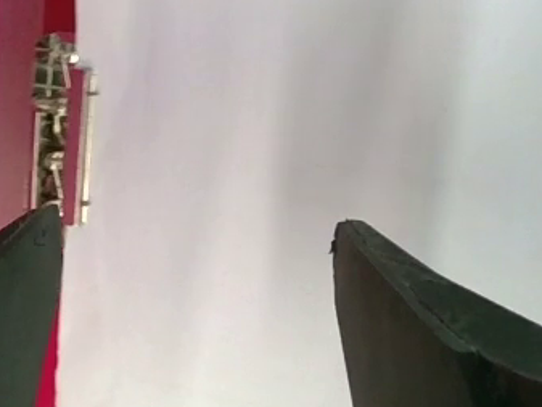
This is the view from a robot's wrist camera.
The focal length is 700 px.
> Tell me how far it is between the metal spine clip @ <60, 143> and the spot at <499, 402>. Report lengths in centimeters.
26 centimeters
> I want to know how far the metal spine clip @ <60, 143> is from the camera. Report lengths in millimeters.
303 millimeters
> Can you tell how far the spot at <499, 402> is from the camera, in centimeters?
7 centimeters
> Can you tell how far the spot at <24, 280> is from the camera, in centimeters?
12 centimeters
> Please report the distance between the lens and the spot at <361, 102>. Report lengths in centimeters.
25 centimeters
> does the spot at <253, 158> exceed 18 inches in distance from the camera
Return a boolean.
false
